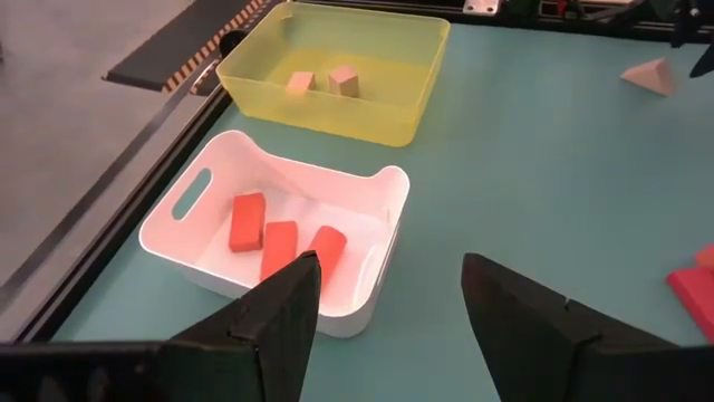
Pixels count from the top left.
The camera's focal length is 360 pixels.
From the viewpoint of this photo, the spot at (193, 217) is 13.4in away.
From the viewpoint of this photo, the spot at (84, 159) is 68.7in away.
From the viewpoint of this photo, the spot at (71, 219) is 60.9in away.
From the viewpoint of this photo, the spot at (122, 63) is 85.3in away.
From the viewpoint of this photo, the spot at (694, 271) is 12.1in away.
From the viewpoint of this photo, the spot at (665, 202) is 14.3in away.
